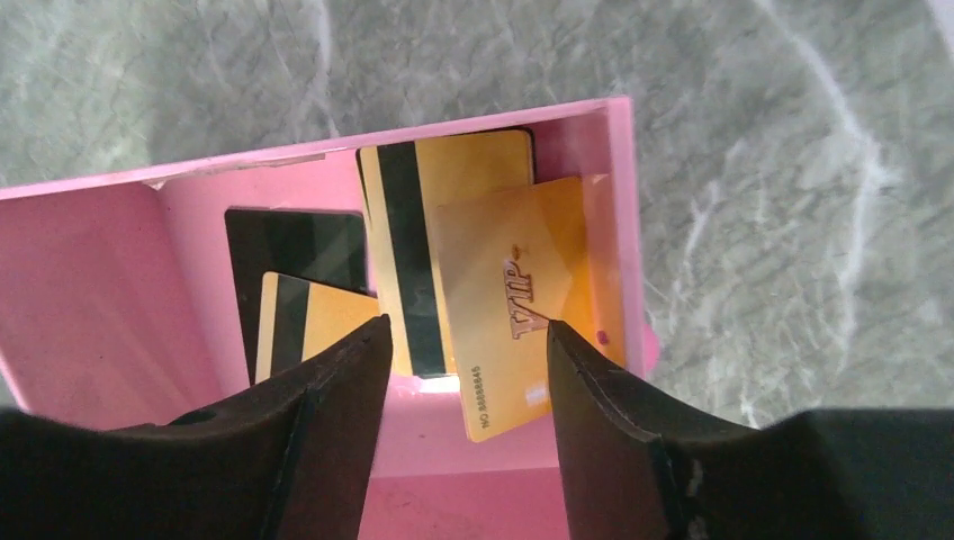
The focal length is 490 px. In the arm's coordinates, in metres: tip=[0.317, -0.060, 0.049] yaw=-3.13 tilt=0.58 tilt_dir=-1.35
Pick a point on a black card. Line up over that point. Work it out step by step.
Black card: pixel (299, 244)
Going straight down, the gripper lands at: (472, 316)
Error right in the image ≈ -0.069 m
Error up in the image ≈ 0.016 m
Image right, in the arm's axes = (cos(yaw), sin(yaw)) = (cos(-3.13), sin(-3.13)) = (-1.000, -0.012)
Image up, in the arm's axes = (-sin(yaw), cos(yaw)) = (0.012, -1.000)
Move = error right * image right + error up * image up = -0.069 * (-1.000, -0.012) + 0.016 * (0.012, -1.000) = (0.069, -0.015) m
Goal = tip + move = (0.317, -0.060) + (0.069, -0.015) = (0.386, -0.075) m
Distance to move = sqrt(0.069^2 + (-0.015)^2) = 0.071 m
Lined up before moving (within 0.02 m)? 0.071 >= 0.02, so no
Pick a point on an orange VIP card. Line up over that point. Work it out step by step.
Orange VIP card: pixel (511, 233)
Going straight down, the gripper lands at: (472, 316)
Error right in the image ≈ 0.011 m
Error up in the image ≈ 0.026 m
Image right, in the arm's axes = (cos(yaw), sin(yaw)) = (cos(-3.13), sin(-3.13)) = (-1.000, -0.012)
Image up, in the arm's axes = (-sin(yaw), cos(yaw)) = (0.012, -1.000)
Move = error right * image right + error up * image up = 0.011 * (-1.000, -0.012) + 0.026 * (0.012, -1.000) = (-0.011, -0.026) m
Goal = tip + move = (0.317, -0.060) + (-0.011, -0.026) = (0.306, -0.086) m
Distance to move = sqrt((-0.011)^2 + (-0.026)^2) = 0.028 m
Lined up before moving (within 0.02 m)? 0.028 >= 0.02, so no
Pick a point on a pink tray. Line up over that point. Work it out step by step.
Pink tray: pixel (120, 336)
Going straight down, the gripper lands at: (472, 316)
Error right in the image ≈ -0.119 m
Error up in the image ≈ -0.010 m
Image right, in the arm's axes = (cos(yaw), sin(yaw)) = (cos(-3.13), sin(-3.13)) = (-1.000, -0.012)
Image up, in the arm's axes = (-sin(yaw), cos(yaw)) = (0.012, -1.000)
Move = error right * image right + error up * image up = -0.119 * (-1.000, -0.012) + (-0.010) * (0.012, -1.000) = (0.119, 0.011) m
Goal = tip + move = (0.317, -0.060) + (0.119, 0.011) = (0.436, -0.049) m
Distance to move = sqrt(0.119^2 + 0.011^2) = 0.120 m
Lined up before moving (within 0.02 m)? 0.120 >= 0.02, so no
